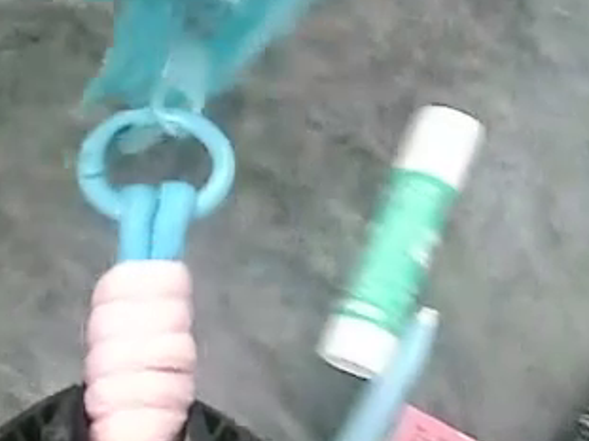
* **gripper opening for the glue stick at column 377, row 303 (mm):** 19
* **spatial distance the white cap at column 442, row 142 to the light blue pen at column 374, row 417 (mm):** 82
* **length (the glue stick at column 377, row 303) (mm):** 84
